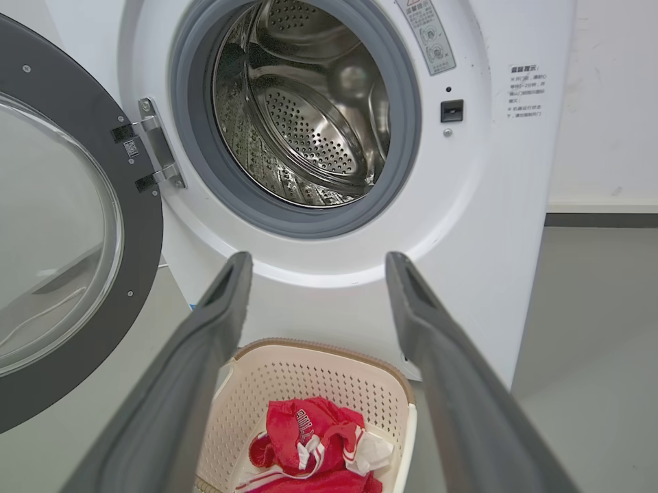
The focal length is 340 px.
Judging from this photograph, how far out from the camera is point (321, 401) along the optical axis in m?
0.60

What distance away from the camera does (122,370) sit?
2.584 ft

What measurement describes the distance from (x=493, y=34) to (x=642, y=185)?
0.82 metres

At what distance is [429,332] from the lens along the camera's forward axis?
3.23 inches

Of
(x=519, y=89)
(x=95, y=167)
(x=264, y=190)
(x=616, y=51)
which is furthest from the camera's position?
(x=616, y=51)

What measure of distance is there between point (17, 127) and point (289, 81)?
1.802 ft

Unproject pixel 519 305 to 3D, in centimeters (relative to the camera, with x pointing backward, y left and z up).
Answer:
(-45.4, -24.8, -7.7)

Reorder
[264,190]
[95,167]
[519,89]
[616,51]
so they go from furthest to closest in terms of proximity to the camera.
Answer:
[616,51], [264,190], [95,167], [519,89]

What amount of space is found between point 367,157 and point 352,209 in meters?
0.39

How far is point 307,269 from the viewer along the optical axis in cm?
55.7

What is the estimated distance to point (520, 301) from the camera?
17.73 inches

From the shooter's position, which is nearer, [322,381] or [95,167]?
[95,167]

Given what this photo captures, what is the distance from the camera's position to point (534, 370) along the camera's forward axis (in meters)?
0.63

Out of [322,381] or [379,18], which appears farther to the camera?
[322,381]

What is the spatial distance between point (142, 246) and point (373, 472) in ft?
1.60

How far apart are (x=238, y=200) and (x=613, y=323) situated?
29.80 inches

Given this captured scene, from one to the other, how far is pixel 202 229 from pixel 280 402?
0.33 m

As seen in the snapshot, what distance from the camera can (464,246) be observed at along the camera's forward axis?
43.0cm

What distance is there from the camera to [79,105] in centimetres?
40.3

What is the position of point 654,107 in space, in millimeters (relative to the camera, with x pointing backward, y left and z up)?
(-755, -723, 309)

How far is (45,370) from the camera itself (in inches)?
17.27

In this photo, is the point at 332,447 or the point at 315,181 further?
the point at 315,181

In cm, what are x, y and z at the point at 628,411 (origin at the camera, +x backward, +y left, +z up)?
(-54.3, -47.6, -26.3)
